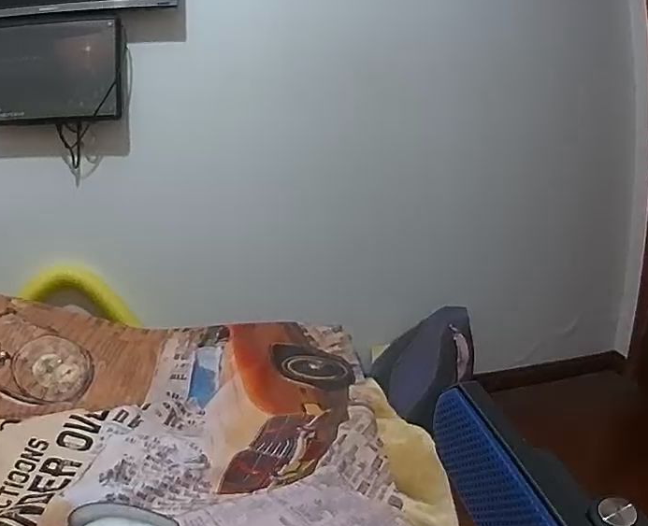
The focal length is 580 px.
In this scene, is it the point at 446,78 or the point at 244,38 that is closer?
the point at 244,38

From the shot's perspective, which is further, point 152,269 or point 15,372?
point 152,269

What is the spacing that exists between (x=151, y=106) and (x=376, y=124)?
2.216 ft

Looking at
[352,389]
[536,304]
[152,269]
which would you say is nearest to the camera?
[352,389]

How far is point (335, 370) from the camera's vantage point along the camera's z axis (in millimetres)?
952

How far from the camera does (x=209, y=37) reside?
154.0 centimetres

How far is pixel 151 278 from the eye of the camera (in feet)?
5.432

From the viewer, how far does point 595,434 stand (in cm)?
174.8

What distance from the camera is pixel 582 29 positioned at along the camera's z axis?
6.069ft

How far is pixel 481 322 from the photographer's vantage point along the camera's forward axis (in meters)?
1.994

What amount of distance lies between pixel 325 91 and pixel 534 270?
989 millimetres

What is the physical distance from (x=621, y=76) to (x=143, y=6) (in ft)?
5.706

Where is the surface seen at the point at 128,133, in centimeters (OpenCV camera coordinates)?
(-54.8, -37.1, 154.2)

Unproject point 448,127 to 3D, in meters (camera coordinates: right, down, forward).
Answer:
(0.410, -0.420, 1.789)

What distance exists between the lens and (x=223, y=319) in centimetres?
173.9

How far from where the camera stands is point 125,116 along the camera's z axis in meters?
1.528

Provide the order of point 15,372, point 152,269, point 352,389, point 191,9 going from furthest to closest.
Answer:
1. point 152,269
2. point 191,9
3. point 352,389
4. point 15,372

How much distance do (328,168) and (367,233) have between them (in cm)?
23.6

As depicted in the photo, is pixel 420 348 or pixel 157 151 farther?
pixel 420 348

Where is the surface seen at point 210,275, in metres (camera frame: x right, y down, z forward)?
(-0.336, 0.037, 1.699)

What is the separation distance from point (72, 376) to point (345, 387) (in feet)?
1.387

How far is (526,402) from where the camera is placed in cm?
199.7

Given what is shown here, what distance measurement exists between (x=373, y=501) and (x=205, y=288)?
1217mm
